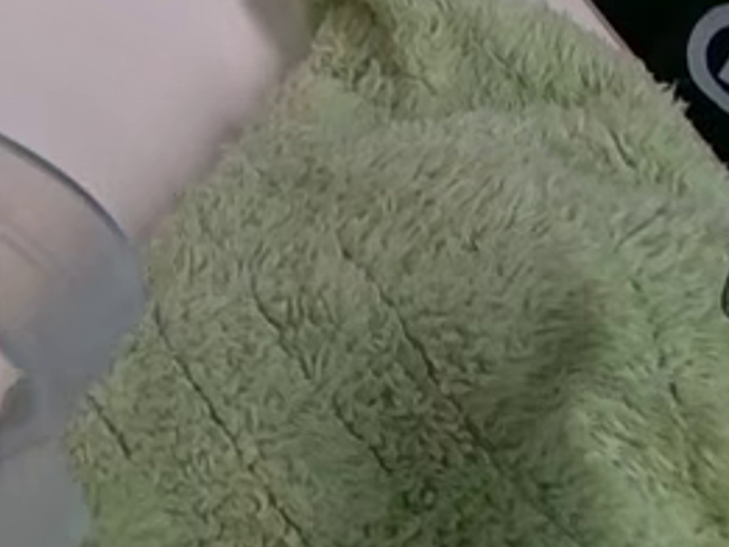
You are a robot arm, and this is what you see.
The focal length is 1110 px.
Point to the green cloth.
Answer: [403, 545]
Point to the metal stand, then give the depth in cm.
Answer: I can't find the metal stand in this picture.
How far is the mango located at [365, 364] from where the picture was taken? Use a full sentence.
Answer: I'd need a view that shows the mango, and this one doesn't.
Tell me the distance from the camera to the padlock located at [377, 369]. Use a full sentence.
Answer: I can't see the padlock here.
